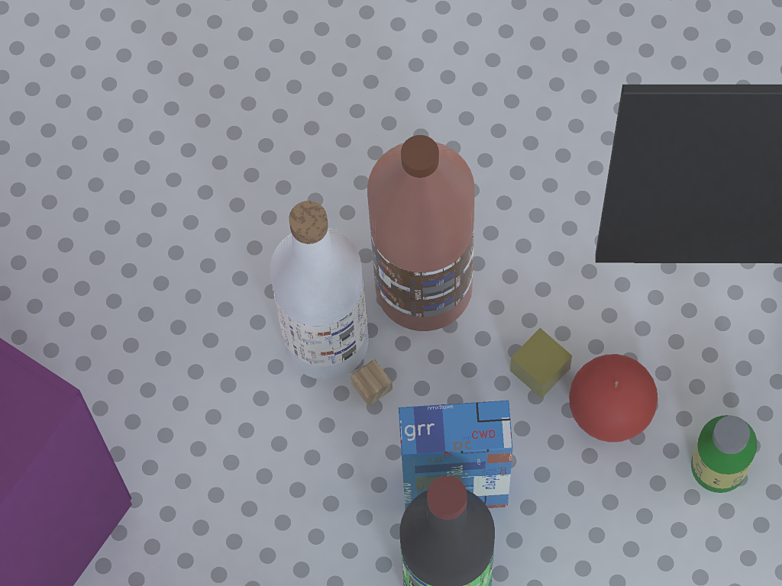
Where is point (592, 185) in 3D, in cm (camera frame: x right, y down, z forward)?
(18.5, -9.9, 225.0)

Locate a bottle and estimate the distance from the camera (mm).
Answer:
(723, 453), 2071 mm

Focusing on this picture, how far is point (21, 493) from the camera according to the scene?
185.9 cm

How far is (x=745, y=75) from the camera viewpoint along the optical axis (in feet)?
7.49

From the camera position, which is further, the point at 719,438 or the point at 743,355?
the point at 743,355

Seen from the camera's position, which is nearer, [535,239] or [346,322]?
[346,322]

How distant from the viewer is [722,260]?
2106mm

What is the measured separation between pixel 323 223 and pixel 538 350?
317mm

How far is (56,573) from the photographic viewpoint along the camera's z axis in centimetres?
206.6

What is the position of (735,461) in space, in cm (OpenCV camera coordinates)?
(29.1, 14.2, 207.6)

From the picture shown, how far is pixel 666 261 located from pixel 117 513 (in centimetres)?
52.3

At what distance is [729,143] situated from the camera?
6.114 feet

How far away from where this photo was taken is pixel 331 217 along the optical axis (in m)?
2.25

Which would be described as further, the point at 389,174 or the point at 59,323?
the point at 59,323

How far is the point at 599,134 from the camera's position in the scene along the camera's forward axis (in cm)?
226.6

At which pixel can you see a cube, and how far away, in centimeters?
(371, 382), 216.4 centimeters

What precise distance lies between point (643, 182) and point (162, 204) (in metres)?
0.52

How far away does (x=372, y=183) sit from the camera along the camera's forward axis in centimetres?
199.6

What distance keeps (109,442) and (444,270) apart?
0.35 metres
